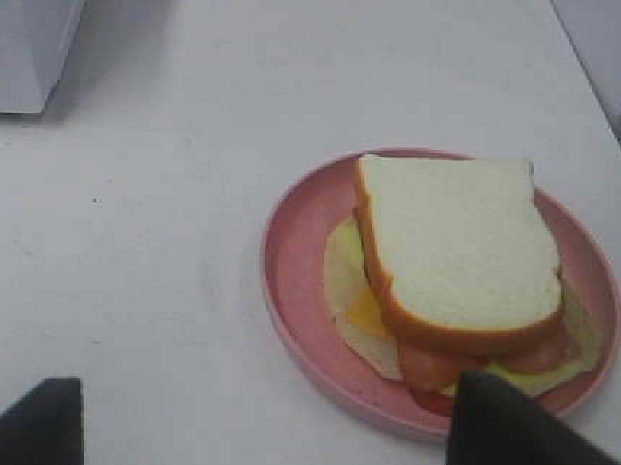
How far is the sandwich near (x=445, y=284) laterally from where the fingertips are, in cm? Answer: 10.0 centimeters to the right or so.
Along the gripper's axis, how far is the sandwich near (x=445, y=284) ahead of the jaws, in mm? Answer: Roughly 247 millimeters.
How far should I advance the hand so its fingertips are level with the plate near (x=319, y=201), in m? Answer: That'd be 0.348 meters.
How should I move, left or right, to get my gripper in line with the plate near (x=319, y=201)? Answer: I'd say right.
